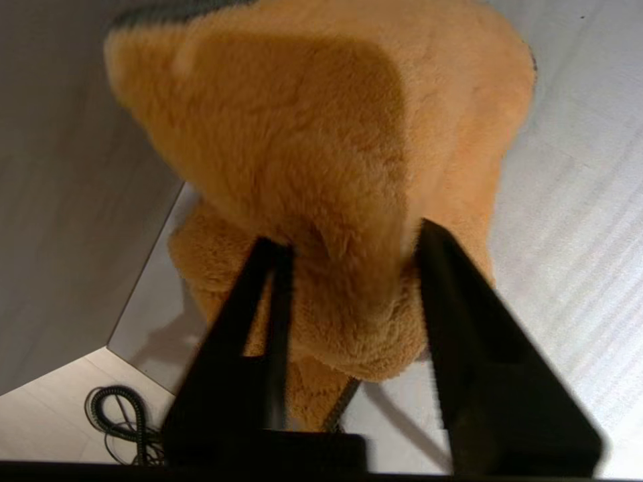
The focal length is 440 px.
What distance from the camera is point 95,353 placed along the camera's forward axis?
24.7 cm

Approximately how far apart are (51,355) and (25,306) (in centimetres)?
4.8

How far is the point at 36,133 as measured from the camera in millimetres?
135

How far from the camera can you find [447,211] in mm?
137

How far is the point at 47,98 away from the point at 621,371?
9.62 inches

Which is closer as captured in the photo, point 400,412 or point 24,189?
point 24,189

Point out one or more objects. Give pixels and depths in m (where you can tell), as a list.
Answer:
- tabletop (622,201): 0.183 m
- cloth (321,167)

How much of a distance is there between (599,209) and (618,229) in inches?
0.45

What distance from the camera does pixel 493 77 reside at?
0.144 m

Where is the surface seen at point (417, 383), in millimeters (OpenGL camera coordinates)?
(46, -69, -209)

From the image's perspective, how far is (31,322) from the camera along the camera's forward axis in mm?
181

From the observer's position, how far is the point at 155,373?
0.242 metres

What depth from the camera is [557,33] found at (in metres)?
0.182

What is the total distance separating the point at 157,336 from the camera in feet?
0.777

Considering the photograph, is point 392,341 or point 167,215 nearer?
point 392,341

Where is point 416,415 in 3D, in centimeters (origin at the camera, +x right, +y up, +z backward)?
(4.6, -8.5, -21.0)

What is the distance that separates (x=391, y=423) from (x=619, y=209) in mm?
140

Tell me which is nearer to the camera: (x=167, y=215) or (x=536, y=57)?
(x=536, y=57)
